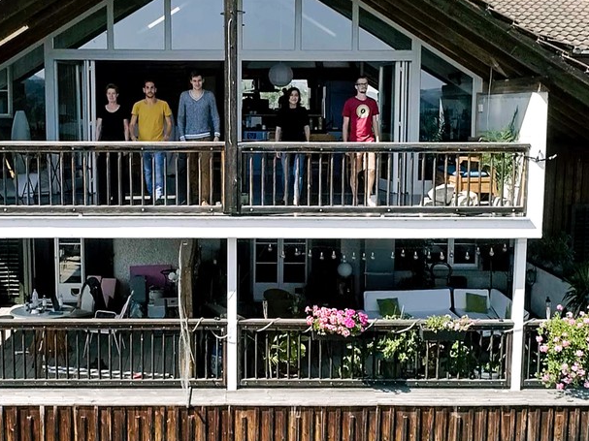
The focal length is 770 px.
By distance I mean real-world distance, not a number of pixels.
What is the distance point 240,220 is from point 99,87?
4.25 metres

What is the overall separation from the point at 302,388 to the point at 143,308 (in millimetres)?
3673

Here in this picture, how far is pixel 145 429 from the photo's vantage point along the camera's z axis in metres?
9.92

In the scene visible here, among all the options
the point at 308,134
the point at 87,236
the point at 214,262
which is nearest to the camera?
the point at 87,236

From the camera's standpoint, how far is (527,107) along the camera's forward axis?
405 inches

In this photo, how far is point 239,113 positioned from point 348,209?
185 centimetres

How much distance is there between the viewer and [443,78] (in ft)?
40.9

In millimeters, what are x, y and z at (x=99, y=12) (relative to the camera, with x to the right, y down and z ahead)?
(-2970, -3177, 11537)

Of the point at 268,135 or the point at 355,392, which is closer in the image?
the point at 355,392

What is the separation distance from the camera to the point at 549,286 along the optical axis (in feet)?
42.4

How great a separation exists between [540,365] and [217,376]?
4339mm

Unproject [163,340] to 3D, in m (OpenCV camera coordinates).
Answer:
(-1.70, 1.55, 9.92)

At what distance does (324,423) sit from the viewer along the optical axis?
10.0 m

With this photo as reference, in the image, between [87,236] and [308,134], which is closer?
[87,236]

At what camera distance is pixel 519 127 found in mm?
10526

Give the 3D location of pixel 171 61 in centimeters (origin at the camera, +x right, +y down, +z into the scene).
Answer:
(-193, -249, 1195)

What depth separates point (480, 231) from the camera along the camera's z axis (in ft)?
33.1

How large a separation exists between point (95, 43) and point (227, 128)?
143 inches

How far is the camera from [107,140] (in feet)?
39.0

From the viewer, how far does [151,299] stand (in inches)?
503

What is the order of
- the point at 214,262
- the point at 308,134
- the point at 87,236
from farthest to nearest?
the point at 214,262 > the point at 308,134 > the point at 87,236

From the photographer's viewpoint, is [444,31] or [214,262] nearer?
[444,31]

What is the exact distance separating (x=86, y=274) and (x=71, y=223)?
13.5 feet
